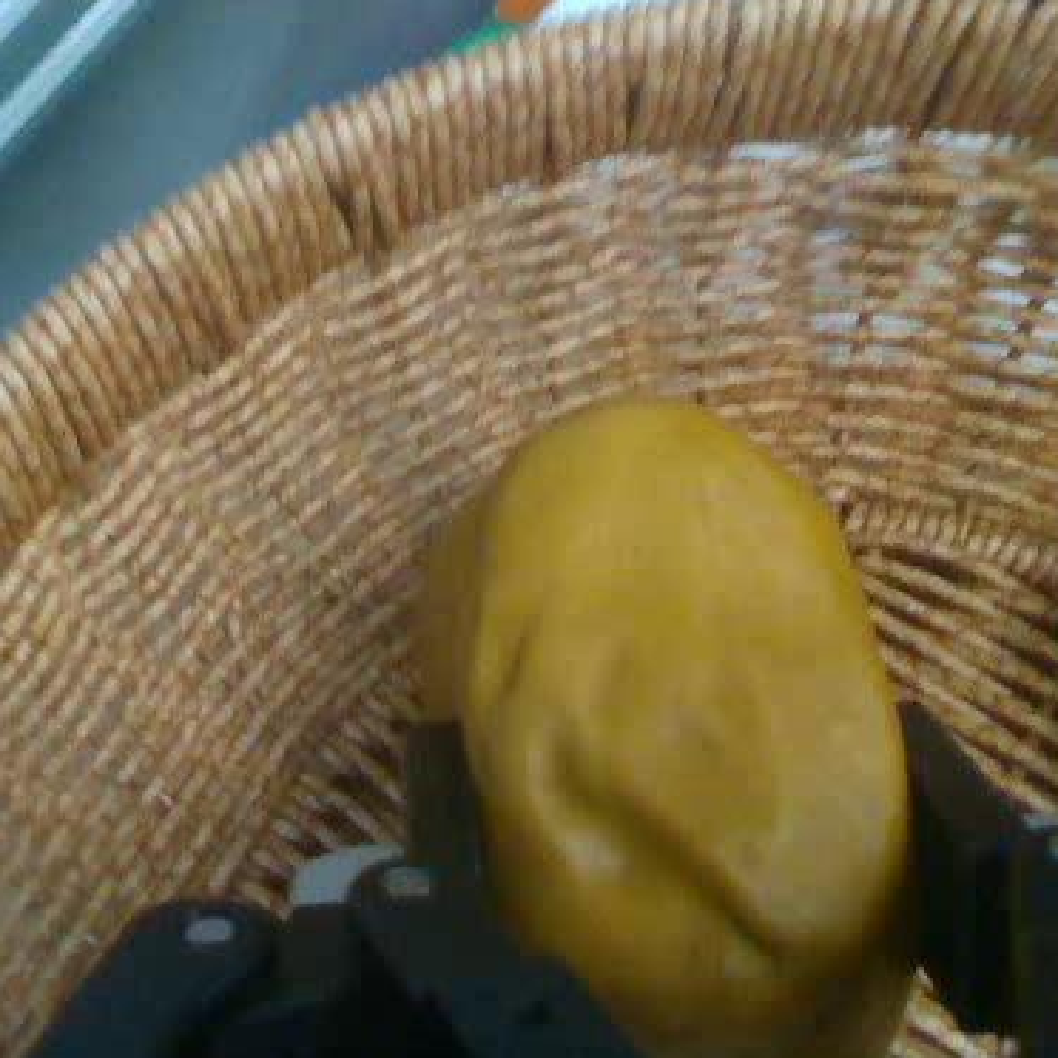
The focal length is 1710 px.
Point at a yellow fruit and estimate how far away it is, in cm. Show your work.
Location: (649, 652)
Edges: (484, 810), (889, 687)
Apparent size = √((889 − 484)² + (810 − 687)²) = 423 px
Actual size ≈ 4.1 cm
Depth = focal length × actual size ÷ apparent size = 1710 × 4.1 ÷ 423 = 16.6 cm
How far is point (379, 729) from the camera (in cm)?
25.8
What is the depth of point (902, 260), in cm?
25.3
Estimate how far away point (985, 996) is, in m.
0.147
